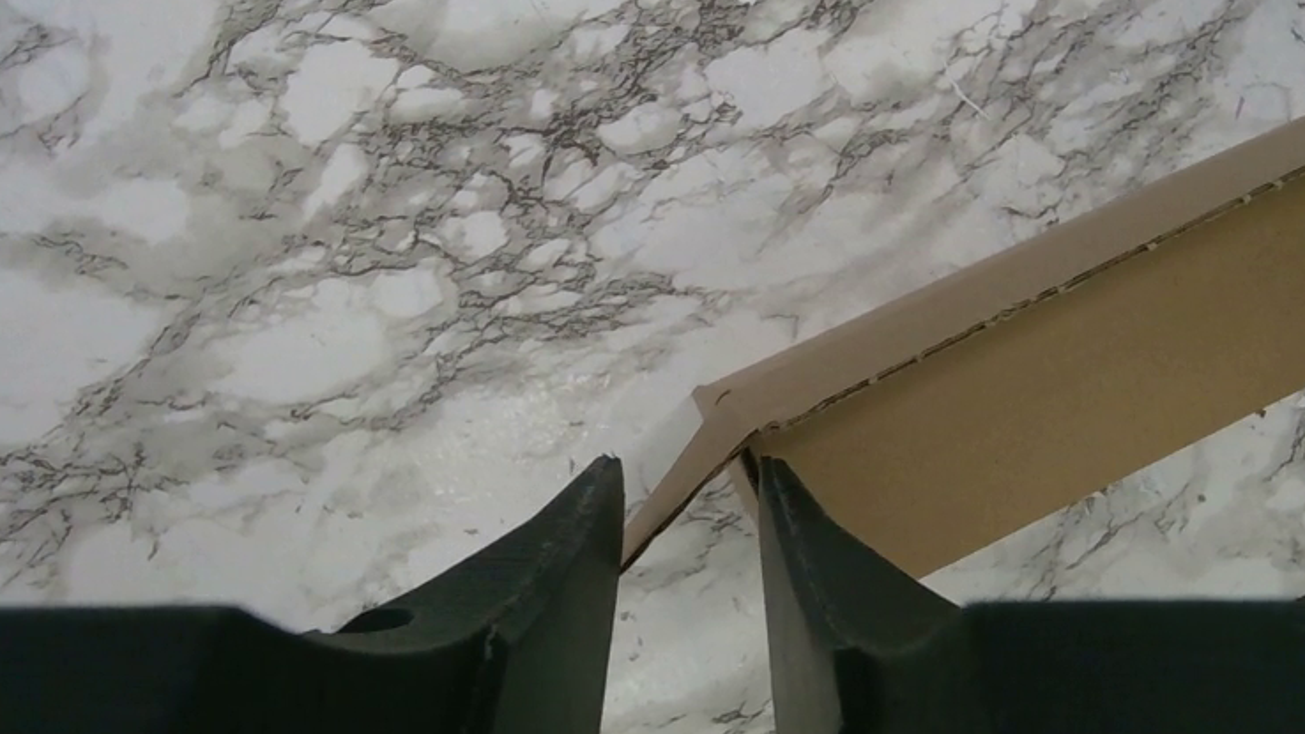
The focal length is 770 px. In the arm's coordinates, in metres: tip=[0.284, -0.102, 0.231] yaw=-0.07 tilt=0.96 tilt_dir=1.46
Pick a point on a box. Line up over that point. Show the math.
Box: pixel (1118, 368)
Going straight down, the gripper lands at: (683, 455)
Offset right in the picture ≈ 0.111 m
Offset up in the picture ≈ 0.024 m
Picture right, in the arm's axes = (cos(yaw), sin(yaw)) = (cos(-0.07), sin(-0.07)) = (0.998, -0.070)
Picture up, in the arm's axes = (-sin(yaw), cos(yaw)) = (0.070, 0.998)
Move = offset right · picture right + offset up · picture up = 0.111 · (0.998, -0.070) + 0.024 · (0.070, 0.998) = (0.112, 0.016) m
New position = tip + move = (0.284, -0.102) + (0.112, 0.016) = (0.396, -0.086) m
Length of the move = √(0.112² + 0.016²) = 0.113 m
Lined up already (within 0.02 m)? 0.113 ≥ 0.02, so no
